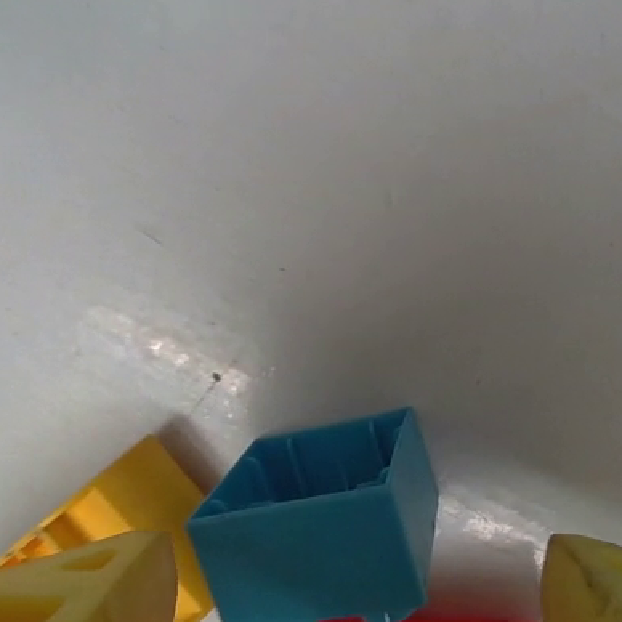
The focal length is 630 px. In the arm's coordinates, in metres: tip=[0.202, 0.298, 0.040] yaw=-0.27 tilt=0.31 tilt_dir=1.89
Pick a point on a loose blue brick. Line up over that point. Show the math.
Loose blue brick: pixel (316, 537)
Going straight down, the gripper lands at: (360, 563)
Gap right in the picture: about -0.005 m
Gap up in the picture: about 0.007 m
Picture right, in the arm's axes = (cos(yaw), sin(yaw)) = (cos(-0.27), sin(-0.27)) = (0.964, -0.267)
Picture up, in the arm's axes = (-sin(yaw), cos(yaw)) = (0.267, 0.964)
Move = gap right * picture right + gap up * picture up = -0.005 * (0.964, -0.267) + 0.007 * (0.267, 0.964) = (-0.003, 0.008) m
Target = tip + move = (0.202, 0.298) + (-0.003, 0.008) = (0.199, 0.306) m
Length of the move = sqrt((-0.003)^2 + 0.008^2) = 0.009 m
Lined up before the move (within 0.02 m)? 0.009 < 0.02, so yes
